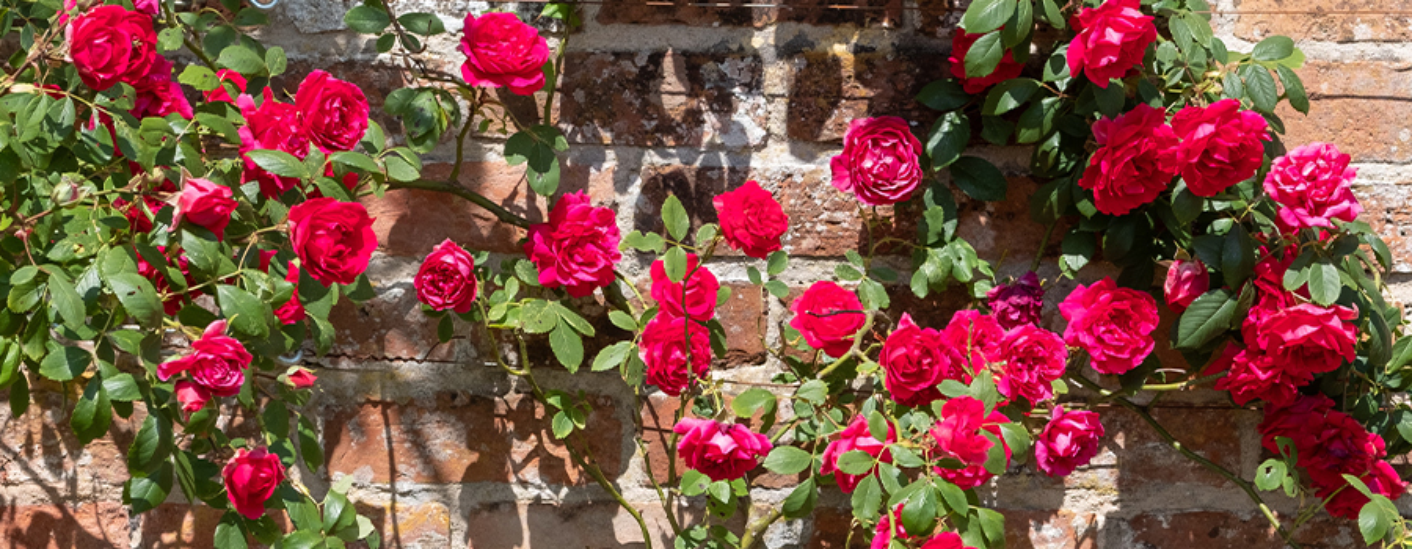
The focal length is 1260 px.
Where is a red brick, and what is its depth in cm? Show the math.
Pixel: (466, 439)
Opposite edges: (325, 439), (620, 443)
Span in the image = sqrt((620 - 325)**2 + (443 - 439)**2) = 295 px
True span ~ 22.4 cm
Distance from the camera = focal length * true span / span in the image = 1260 * 22.4 / 295 = 95.7 cm
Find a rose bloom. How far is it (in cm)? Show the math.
Pixel: (1130, 160)
Opposite edges: (1103, 212), (1157, 109)
Span in the image = sqrt((1157 - 1103)**2 + (212 - 109)**2) = 116 px
True span ~ 7.7 cm
Distance from the camera = focal length * true span / span in the image = 1260 * 7.7 / 116 = 83.6 cm
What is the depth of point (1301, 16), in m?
0.911
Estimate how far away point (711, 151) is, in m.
0.921
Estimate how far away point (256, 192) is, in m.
0.825
